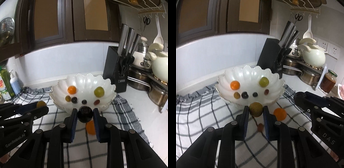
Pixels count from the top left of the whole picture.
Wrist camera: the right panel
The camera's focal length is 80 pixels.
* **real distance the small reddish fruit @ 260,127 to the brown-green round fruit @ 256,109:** 14.0 cm.
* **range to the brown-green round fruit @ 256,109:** 10.9 cm.
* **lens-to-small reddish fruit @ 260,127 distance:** 21.3 cm.
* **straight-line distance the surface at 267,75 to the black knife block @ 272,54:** 11.5 cm.
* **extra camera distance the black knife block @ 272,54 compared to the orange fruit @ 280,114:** 14.0 cm.
